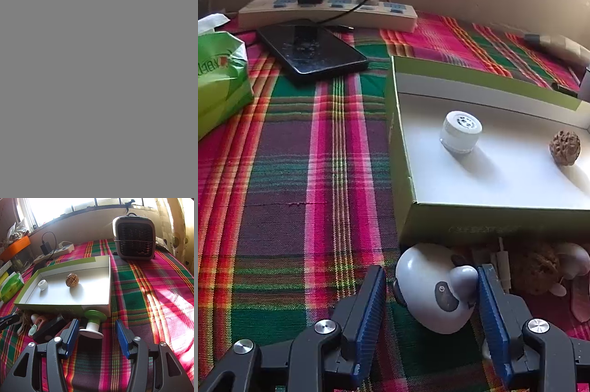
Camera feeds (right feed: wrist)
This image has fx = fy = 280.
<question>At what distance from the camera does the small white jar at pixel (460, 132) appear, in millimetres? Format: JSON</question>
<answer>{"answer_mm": 184}</answer>
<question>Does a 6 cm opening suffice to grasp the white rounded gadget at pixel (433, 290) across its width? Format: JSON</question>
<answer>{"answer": true}</answer>
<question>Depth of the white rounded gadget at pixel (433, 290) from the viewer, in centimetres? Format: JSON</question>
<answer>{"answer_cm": 10.8}</answer>
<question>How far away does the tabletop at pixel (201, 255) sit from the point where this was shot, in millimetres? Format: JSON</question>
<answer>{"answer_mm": 106}</answer>
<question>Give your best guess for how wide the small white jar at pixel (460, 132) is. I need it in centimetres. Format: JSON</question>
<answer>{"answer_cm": 2.6}</answer>
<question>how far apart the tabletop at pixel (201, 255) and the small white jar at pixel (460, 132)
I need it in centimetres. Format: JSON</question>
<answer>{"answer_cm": 17.3}</answer>
